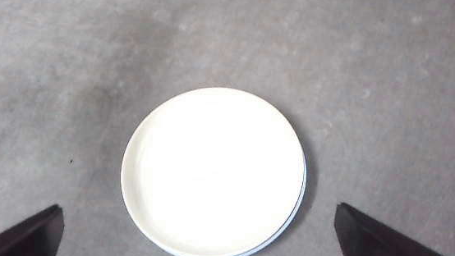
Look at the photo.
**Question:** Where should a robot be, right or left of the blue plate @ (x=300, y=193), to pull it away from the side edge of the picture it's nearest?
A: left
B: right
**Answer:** A

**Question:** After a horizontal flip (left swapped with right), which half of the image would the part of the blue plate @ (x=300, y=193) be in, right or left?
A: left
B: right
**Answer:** A

